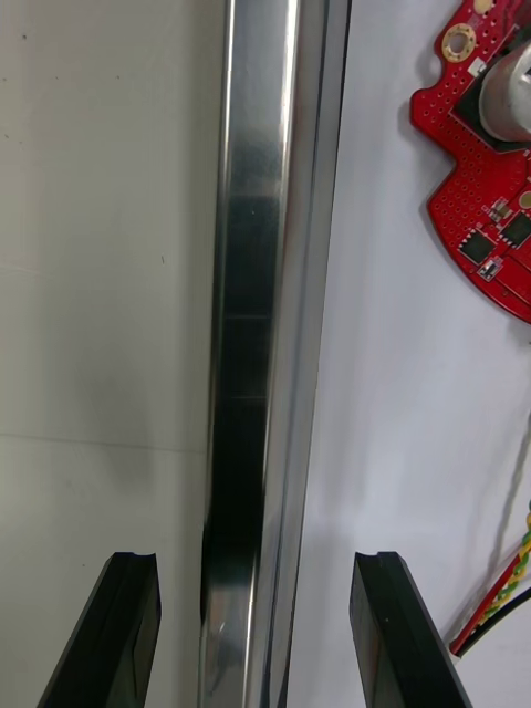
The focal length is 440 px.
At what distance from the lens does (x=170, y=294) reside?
102mm

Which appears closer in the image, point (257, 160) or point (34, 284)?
point (257, 160)

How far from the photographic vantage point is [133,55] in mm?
89

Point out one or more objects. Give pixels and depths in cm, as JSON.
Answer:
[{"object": "tray board", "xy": [488, 166], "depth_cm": 8.9}, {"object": "table", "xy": [99, 276], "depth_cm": 10.1}]

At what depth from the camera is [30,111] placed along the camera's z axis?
0.302ft

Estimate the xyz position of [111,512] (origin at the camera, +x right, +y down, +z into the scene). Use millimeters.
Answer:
(-40, 44, 120)

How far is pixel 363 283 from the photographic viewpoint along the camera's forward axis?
10.0 cm

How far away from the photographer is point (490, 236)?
0.307ft

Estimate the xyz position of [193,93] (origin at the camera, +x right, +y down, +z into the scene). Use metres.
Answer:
(-0.013, -0.054, 0.090)

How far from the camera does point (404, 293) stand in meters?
0.100

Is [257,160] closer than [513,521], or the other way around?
[257,160]

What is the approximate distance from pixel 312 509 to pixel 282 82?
98 mm

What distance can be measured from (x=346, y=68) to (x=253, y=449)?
78 millimetres

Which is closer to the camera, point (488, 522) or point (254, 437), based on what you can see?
point (254, 437)

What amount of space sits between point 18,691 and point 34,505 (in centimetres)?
7.4

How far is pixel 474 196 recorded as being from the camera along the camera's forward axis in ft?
0.299

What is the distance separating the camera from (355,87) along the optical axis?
3.47 inches

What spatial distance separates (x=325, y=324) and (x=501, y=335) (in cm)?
4.2
